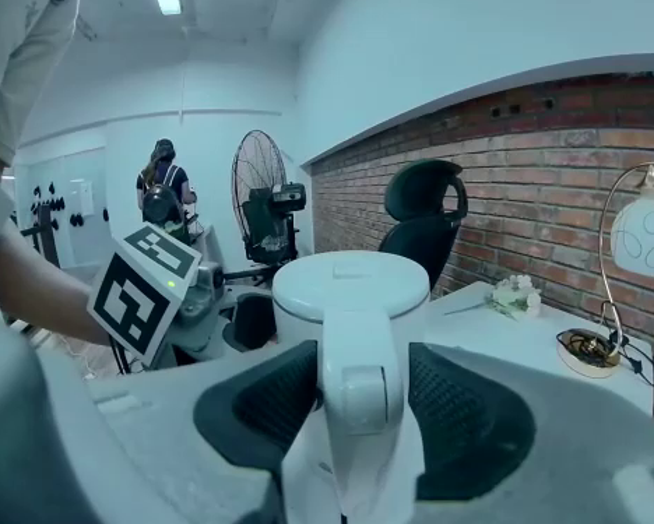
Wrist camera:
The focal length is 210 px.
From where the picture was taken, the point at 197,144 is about 79.4 in away.
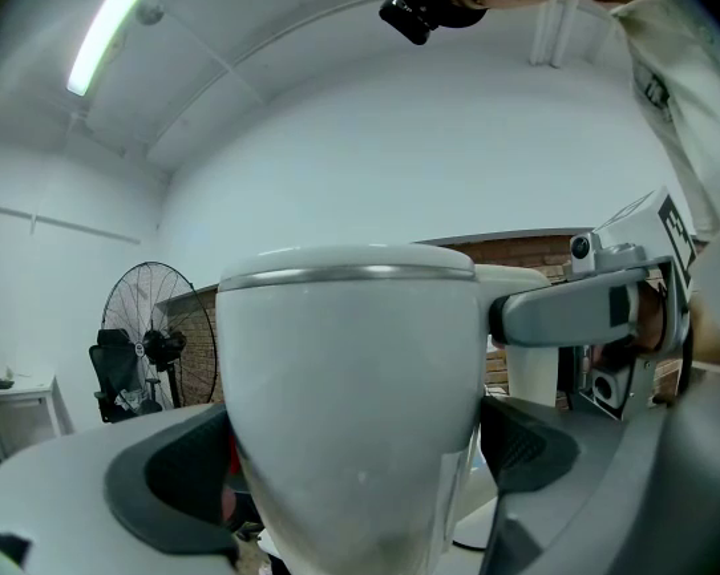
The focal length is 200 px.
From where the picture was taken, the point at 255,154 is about 48.2 in away.
